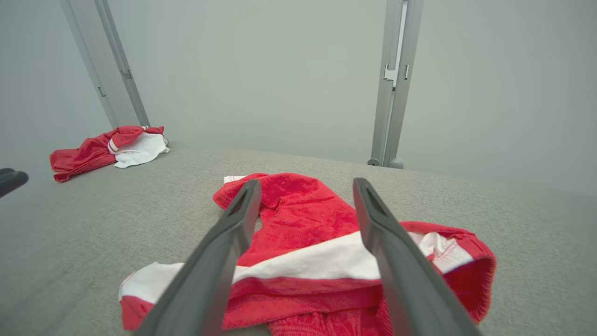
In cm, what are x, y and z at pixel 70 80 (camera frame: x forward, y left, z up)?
(75.4, 78.4, 30.1)

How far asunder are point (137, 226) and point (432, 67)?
665mm

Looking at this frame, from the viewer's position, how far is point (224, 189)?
276 mm

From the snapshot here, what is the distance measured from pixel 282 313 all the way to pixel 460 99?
622mm

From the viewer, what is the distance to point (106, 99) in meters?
0.879

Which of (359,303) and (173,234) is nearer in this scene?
(359,303)

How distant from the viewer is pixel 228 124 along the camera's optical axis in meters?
0.855

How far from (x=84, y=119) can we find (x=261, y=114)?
0.658 meters

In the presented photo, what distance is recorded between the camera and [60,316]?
20.1 centimetres

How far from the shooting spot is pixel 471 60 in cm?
50.6

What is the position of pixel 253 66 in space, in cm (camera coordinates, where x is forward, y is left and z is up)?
(70.8, 13.7, 31.1)

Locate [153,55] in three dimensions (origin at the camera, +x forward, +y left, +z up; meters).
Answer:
(0.837, 0.538, 0.417)

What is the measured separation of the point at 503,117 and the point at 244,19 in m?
0.719

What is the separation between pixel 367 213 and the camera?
0.087 m

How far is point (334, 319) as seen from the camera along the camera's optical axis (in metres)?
0.166

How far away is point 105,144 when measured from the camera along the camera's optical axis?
0.489 meters

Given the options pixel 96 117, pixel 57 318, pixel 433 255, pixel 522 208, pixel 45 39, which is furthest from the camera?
pixel 96 117

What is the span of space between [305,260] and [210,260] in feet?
0.352

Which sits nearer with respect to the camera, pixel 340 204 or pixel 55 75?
pixel 340 204

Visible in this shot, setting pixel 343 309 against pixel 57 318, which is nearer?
pixel 343 309

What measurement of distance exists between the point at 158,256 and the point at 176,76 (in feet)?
2.615

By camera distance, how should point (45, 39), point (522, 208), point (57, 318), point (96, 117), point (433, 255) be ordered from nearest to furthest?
point (433, 255), point (57, 318), point (522, 208), point (45, 39), point (96, 117)

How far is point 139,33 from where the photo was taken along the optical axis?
32.05 inches
